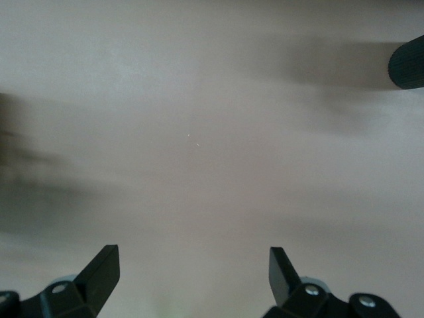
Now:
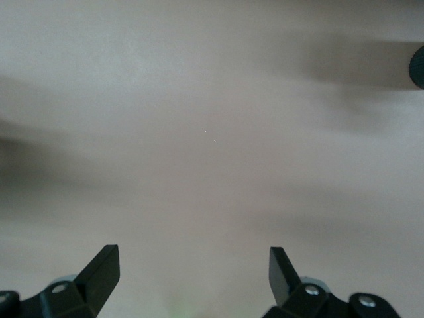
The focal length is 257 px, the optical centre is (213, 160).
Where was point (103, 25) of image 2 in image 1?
[86, 34]
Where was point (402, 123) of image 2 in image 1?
[384, 123]
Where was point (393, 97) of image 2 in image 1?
[374, 97]
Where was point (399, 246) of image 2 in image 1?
[387, 248]
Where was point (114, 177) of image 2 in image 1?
[101, 182]
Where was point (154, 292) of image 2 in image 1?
[143, 297]
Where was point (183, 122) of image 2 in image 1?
[167, 127]
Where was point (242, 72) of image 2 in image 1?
[223, 76]
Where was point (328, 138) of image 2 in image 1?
[310, 140]
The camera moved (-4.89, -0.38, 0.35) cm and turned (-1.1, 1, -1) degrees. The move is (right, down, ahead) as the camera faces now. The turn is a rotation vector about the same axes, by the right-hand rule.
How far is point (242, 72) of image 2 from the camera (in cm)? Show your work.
Same point in image 1: (223, 76)
Lens distortion: small
With the camera's turn undone = (223, 76) rotated by (1.1, -1, 1) degrees = (220, 71)
Shift in x = 220 - 242 = -22 px
Pixels from centre = 220 - 213 = 7 px
Depth = (focal length * move right - pixels from centre * move ahead) / shift = (257 * (-4.89) - 7 * 0.35) / (-22) = (-1256.73 - 2.45) / (-22) = -1259.18 / (-22) = 57.2 cm
